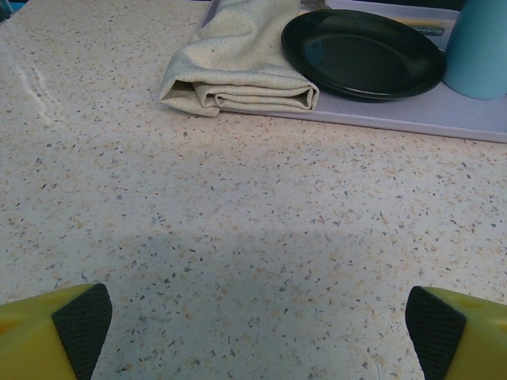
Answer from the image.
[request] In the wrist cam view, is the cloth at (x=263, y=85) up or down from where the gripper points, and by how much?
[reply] up by 4.0 cm
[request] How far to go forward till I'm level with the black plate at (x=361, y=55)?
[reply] about 25.8 cm
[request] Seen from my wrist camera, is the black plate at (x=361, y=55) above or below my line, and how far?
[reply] up by 5.4 cm
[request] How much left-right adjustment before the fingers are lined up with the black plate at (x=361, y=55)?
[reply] right by 9.9 cm
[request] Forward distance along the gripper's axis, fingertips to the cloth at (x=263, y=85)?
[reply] about 16.1 cm
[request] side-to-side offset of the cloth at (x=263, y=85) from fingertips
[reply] right by 0.3 cm
